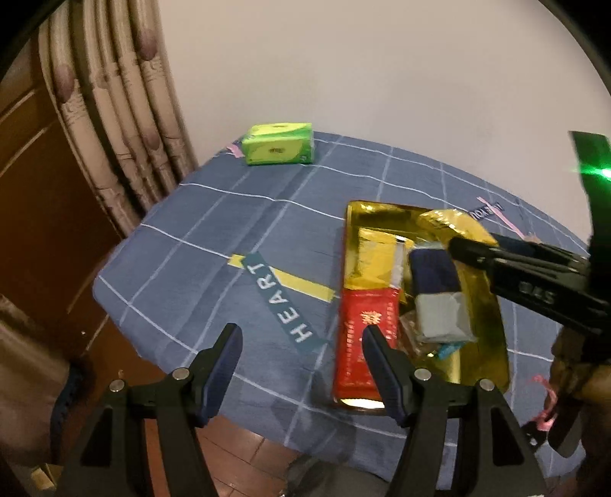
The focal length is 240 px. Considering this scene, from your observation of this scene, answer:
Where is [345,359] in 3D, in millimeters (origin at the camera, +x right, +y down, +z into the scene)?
(35, 75, 174)

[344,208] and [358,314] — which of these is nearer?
[358,314]

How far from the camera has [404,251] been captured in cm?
26.6

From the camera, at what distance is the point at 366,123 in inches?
18.54

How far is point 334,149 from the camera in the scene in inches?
18.44

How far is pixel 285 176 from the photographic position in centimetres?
40.5

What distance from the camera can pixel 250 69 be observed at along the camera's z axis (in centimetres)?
45.5

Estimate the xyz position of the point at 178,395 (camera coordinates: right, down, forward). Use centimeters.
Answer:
(-4.1, 4.3, 6.1)

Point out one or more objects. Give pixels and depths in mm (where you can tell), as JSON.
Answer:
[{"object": "green tissue pack", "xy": [278, 149], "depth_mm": 407}, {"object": "blue checked tablecloth", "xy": [229, 237], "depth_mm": 319}, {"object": "yellow packet", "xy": [376, 263], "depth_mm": 255}, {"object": "red packet", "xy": [356, 336]}]

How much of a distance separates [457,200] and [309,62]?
44.7 centimetres

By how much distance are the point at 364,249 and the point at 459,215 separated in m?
0.12

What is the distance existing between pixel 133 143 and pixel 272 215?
2.094 feet

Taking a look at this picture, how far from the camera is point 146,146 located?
60.5 cm

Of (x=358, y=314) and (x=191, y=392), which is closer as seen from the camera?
(x=191, y=392)

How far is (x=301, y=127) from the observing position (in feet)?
1.35

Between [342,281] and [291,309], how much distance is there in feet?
0.23

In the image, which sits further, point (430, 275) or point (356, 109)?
point (356, 109)

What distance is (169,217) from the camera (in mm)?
358
